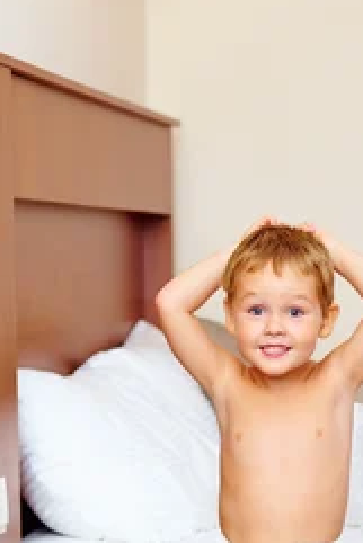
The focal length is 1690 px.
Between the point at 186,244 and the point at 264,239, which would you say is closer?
the point at 264,239

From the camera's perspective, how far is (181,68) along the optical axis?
443 centimetres

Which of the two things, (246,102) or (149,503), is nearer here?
(149,503)

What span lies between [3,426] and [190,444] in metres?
0.56

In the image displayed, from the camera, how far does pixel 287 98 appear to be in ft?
14.4

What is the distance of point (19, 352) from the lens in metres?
3.03

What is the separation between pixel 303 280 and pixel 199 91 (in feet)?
6.77

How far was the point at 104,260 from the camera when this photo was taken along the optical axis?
3.73 metres

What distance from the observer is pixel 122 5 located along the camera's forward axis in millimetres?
4213

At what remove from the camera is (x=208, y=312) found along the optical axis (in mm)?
4315

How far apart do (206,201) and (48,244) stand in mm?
1209

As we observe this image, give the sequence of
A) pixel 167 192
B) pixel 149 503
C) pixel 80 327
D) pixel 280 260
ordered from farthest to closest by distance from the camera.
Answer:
pixel 167 192
pixel 80 327
pixel 149 503
pixel 280 260

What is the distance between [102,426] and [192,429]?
0.92 ft

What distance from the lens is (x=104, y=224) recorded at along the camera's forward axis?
3749 mm

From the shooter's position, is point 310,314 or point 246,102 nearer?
point 310,314

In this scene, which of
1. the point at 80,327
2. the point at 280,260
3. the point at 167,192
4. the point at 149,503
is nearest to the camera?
the point at 280,260

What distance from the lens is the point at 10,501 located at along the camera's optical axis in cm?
267

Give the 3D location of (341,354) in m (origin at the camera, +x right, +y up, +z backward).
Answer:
(0.24, -0.13, -2.53)

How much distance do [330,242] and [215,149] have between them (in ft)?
6.15

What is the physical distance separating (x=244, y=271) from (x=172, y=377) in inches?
35.6

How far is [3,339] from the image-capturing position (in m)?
2.66

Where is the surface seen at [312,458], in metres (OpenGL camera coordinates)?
(0.19, -0.28, -2.47)

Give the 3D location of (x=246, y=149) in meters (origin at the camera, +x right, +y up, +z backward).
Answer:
(0.17, 0.31, -4.39)
